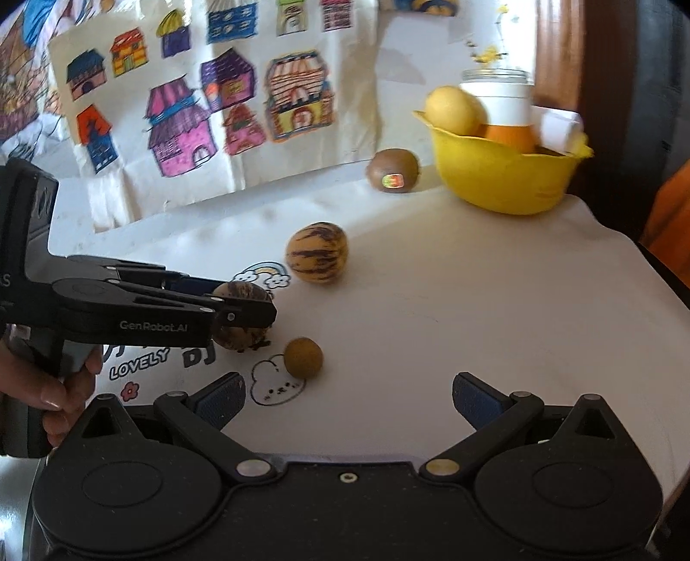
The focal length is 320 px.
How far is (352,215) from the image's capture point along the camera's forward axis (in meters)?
0.356

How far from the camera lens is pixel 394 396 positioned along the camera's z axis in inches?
7.91

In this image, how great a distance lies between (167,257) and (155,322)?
0.248 m

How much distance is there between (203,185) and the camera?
0.334 metres

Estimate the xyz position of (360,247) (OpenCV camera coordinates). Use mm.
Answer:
(12, -49, 313)

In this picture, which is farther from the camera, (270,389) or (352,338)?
(352,338)

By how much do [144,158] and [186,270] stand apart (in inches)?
5.71

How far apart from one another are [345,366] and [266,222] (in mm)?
217

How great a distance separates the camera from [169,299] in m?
0.151

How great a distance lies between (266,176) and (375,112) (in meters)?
0.164

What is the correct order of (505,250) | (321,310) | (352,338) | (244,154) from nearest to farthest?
1. (352,338)
2. (321,310)
3. (505,250)
4. (244,154)

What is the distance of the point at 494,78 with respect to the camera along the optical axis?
0.835ft

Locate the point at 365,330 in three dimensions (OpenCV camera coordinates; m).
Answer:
(0.013, 0.025, 0.241)

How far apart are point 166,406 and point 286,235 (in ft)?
0.926

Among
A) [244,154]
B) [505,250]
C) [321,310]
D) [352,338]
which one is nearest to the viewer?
[352,338]

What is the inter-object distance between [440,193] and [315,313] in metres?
0.233

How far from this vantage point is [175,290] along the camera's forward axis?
21.1 centimetres

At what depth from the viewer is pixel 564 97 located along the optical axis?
29.3 cm

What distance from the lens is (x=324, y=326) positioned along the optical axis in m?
0.248

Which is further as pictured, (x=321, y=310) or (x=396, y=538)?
(x=321, y=310)

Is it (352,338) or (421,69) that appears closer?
(352,338)

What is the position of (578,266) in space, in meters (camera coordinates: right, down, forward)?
(0.236, -0.032, 0.270)

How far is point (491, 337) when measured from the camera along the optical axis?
0.225 m
